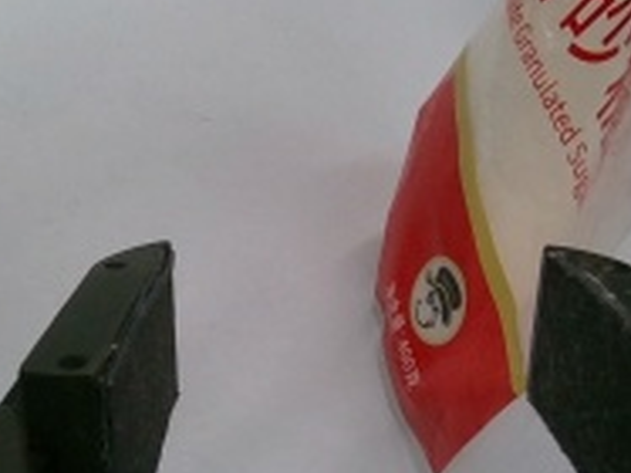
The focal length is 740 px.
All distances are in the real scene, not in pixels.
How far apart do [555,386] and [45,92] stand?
21.0 centimetres

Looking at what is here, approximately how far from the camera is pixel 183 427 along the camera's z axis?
7.53 inches

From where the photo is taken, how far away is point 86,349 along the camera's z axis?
7.5 cm

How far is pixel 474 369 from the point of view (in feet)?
0.564

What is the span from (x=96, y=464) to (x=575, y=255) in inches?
2.71

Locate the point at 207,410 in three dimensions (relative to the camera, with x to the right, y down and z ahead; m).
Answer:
(-0.030, 0.047, 0.196)

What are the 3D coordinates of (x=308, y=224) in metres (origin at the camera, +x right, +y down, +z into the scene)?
(-0.003, -0.003, 0.244)

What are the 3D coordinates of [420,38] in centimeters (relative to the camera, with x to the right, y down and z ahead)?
(4.4, -8.4, 32.2)

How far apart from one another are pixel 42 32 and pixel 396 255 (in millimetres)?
161

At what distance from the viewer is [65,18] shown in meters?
0.279

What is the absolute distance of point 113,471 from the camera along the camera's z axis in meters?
0.072

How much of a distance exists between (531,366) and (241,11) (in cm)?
23.0

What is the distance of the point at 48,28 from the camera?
0.274 metres

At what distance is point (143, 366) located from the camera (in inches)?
3.36

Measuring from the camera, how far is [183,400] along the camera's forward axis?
0.643 ft

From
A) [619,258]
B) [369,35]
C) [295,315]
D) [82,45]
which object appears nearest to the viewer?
[619,258]

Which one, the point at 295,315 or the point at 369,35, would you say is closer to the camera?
the point at 295,315

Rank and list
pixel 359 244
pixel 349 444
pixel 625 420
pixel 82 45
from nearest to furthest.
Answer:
1. pixel 625 420
2. pixel 349 444
3. pixel 359 244
4. pixel 82 45

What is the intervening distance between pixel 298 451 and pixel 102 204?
3.89 inches

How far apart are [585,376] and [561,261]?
0.053 feet

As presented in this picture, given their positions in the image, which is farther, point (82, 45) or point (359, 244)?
point (82, 45)

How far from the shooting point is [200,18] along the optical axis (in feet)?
0.974
